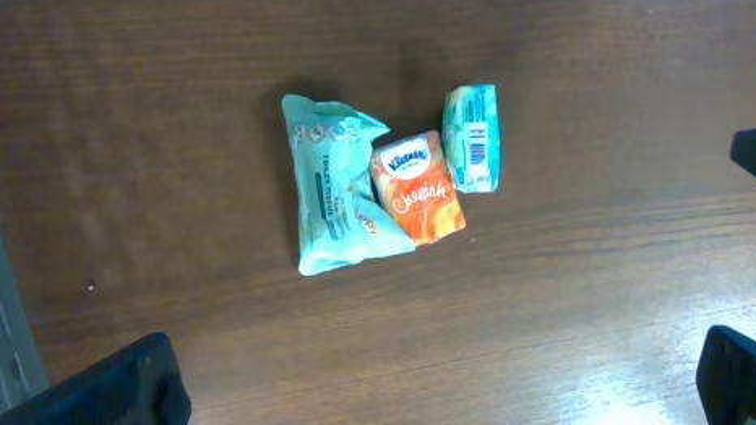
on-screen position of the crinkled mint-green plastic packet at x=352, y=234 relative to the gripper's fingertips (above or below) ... Above
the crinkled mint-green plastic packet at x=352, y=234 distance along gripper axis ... 23 centimetres
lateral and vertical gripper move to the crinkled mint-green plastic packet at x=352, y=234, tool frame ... Left by 6 centimetres / down by 12 centimetres
